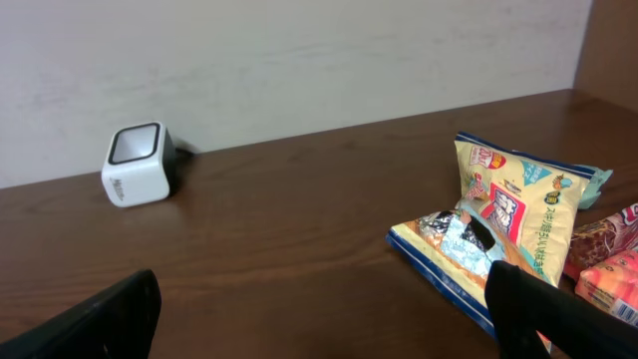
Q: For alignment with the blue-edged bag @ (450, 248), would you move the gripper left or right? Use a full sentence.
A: Compared with the jaws, the blue-edged bag @ (450, 248) is off to the right.
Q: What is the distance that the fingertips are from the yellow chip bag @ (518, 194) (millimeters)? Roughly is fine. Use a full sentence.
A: Right now, the yellow chip bag @ (518, 194) is 300 mm from the gripper tips.
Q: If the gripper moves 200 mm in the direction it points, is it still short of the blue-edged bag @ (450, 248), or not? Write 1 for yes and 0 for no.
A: 0
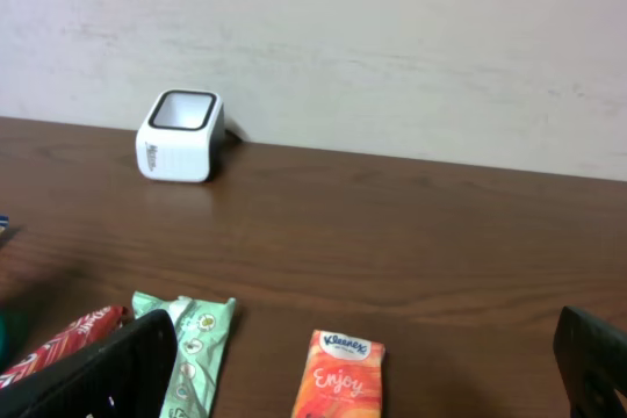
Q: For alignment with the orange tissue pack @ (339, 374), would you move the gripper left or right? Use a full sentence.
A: Compared with the jaws, the orange tissue pack @ (339, 374) is off to the left.
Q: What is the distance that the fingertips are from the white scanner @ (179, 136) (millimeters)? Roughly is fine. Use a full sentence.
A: Right now, the white scanner @ (179, 136) is 431 mm from the gripper tips.
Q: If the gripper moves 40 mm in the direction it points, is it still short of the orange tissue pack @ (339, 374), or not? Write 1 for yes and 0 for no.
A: 1
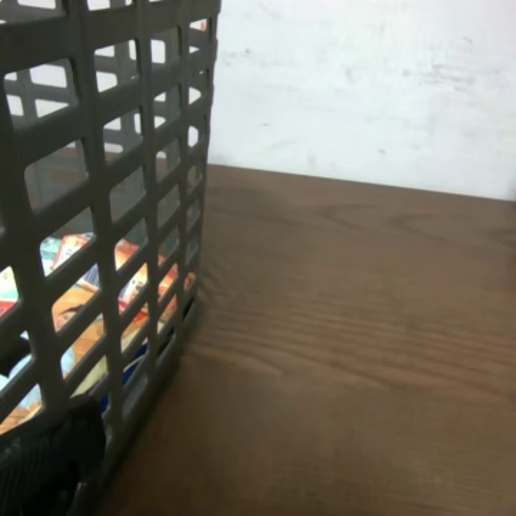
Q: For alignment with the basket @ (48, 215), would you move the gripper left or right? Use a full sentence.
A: Compared with the jaws, the basket @ (48, 215) is off to the left.
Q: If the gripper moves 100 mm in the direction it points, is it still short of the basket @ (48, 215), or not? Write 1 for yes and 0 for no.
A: 0
